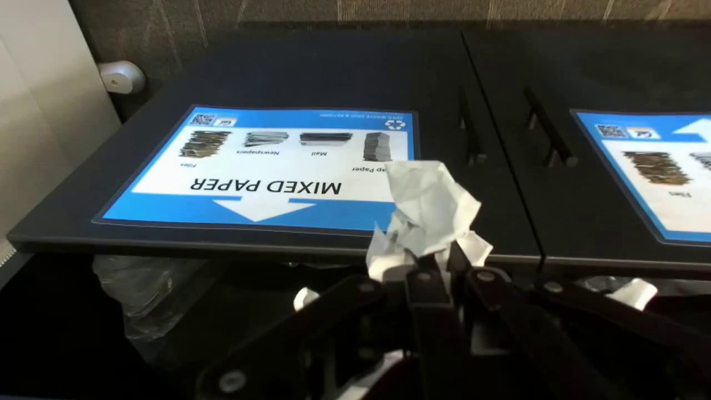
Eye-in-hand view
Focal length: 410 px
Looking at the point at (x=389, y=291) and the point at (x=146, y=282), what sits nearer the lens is the point at (x=389, y=291).
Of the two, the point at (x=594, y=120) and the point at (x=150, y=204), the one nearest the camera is the point at (x=150, y=204).
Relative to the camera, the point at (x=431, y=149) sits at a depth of 44.0 cm.
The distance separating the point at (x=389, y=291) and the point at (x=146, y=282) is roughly 39.6 cm.
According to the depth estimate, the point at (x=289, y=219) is 35.6 cm from the camera.
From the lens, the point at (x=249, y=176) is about 40.7 cm away.
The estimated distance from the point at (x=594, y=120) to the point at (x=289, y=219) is 37.9 cm.
